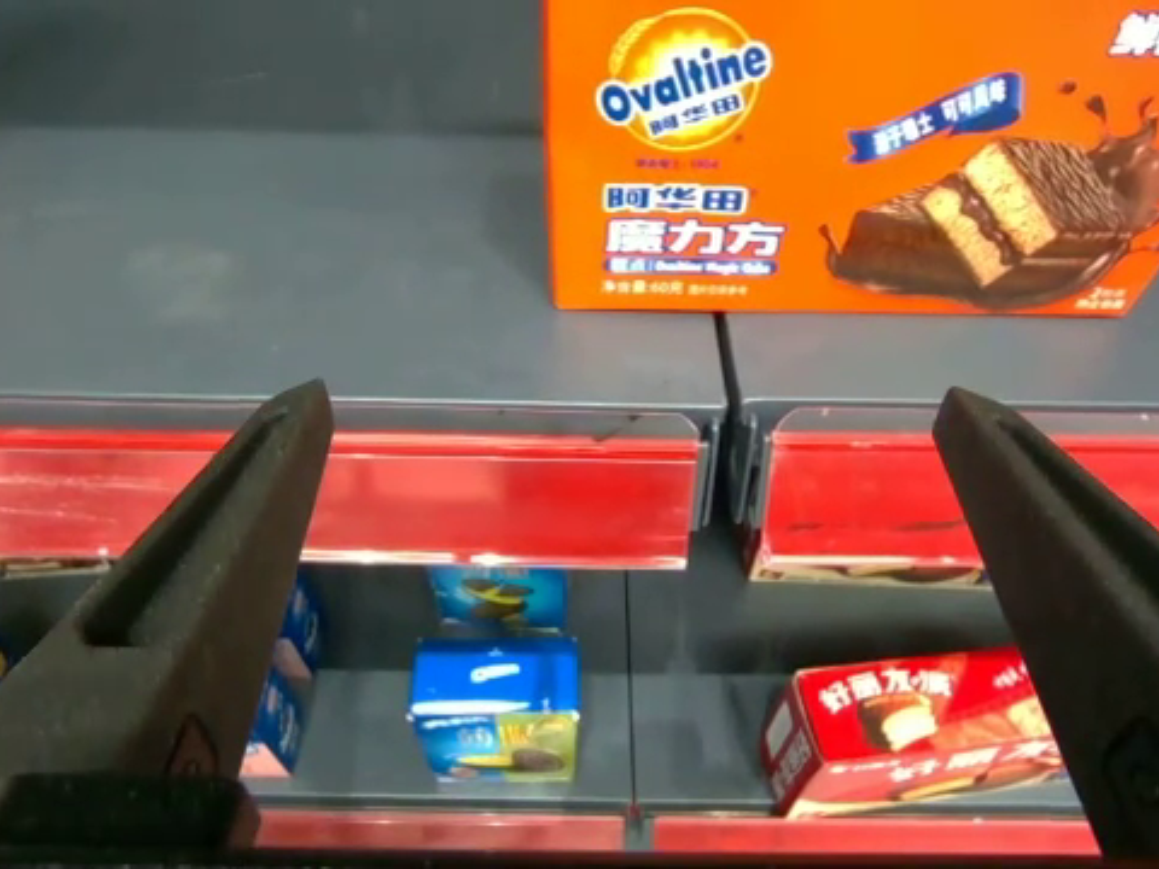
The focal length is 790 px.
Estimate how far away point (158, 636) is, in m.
0.078
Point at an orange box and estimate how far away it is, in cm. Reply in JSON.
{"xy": [916, 158], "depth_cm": 19.9}
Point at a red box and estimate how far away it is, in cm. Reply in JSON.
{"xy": [894, 732], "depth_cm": 47.2}
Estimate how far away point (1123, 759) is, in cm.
8.0
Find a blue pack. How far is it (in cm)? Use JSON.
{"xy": [493, 686], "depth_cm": 47.4}
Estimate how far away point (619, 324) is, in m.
0.238
